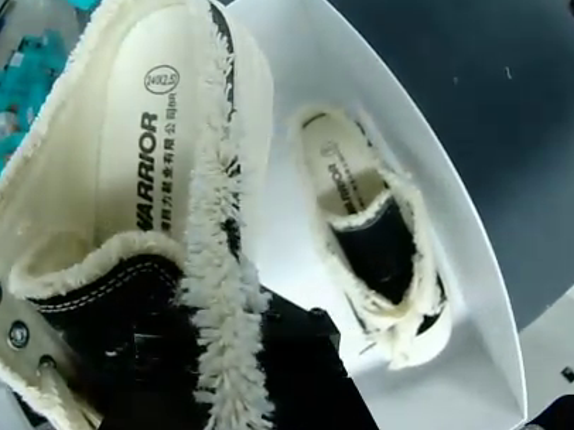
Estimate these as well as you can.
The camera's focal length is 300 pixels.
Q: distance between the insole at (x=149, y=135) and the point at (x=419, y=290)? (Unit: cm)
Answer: approx. 20.4 cm
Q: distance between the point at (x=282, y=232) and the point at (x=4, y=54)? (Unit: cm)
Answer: approx. 319.4 cm
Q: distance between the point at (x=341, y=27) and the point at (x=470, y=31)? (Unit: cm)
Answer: approx. 21.6 cm
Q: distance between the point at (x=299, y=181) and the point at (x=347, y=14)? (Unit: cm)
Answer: approx. 20.0 cm
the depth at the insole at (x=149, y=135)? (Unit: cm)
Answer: approx. 10.5 cm
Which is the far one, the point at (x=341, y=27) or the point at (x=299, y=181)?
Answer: the point at (x=299, y=181)
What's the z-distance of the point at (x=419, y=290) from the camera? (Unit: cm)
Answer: approx. 20.5 cm
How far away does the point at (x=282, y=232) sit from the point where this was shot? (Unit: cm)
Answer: approx. 30.9 cm
